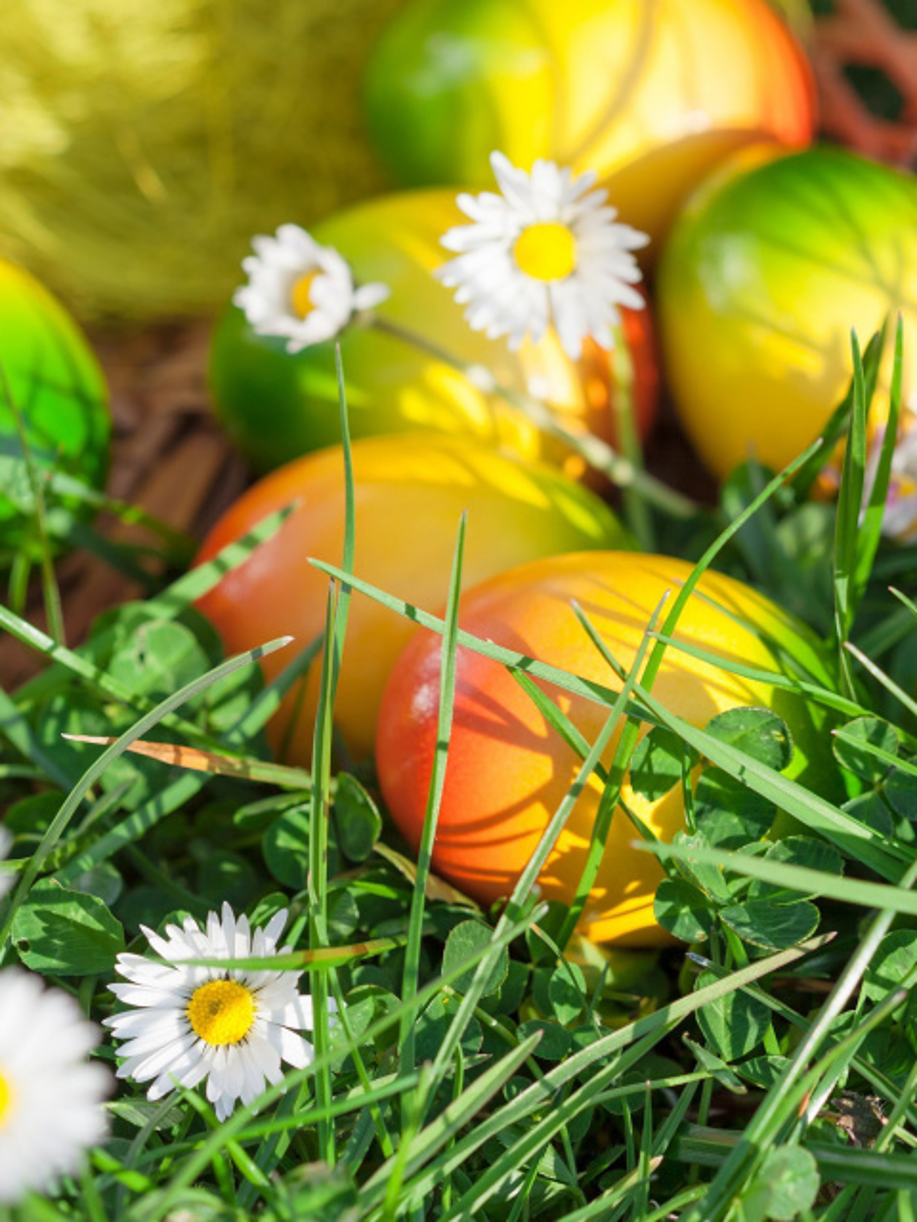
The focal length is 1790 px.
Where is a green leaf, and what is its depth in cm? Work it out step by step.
Location: (65, 932)
Edge pixels: (16, 913), (121, 951)
Size in pixels = sqrt((121 - 16)^2 + (951 - 913)^2) = 112 px
True size: about 1.1 cm
Depth = focal length * true size / size in pixels = 1790 * 1.1 / 112 = 17.6 cm
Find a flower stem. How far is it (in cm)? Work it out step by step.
Location: (549, 422)
Edge pixels: (365, 316), (690, 514)
Size in pixels = sqrt((690 - 365)^2 + (514 - 316)^2) = 381 px
True size: about 5.2 cm
Depth = focal length * true size / size in pixels = 1790 * 5.2 / 381 = 24.4 cm
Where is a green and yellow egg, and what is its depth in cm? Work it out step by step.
Location: (413, 375)
Edge pixels: (214, 348), (654, 371)
Size in pixels = sqrt((654 - 214)^2 + (371 - 348)^2) = 441 px
True size: about 6.5 cm
Depth = focal length * true size / size in pixels = 1790 * 6.5 / 441 = 26.4 cm
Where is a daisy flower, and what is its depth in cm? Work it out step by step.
Location: (211, 1012)
Edge pixels: (106, 1020), (310, 1011)
Size in pixels = sqrt((310 - 106)^2 + (1020 - 1011)^2) = 204 px
True size: about 2.0 cm
Depth = focal length * true size / size in pixels = 1790 * 2.0 / 204 = 17.5 cm
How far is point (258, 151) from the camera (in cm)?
34.2
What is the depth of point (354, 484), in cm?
23.5
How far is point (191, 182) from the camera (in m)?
0.347
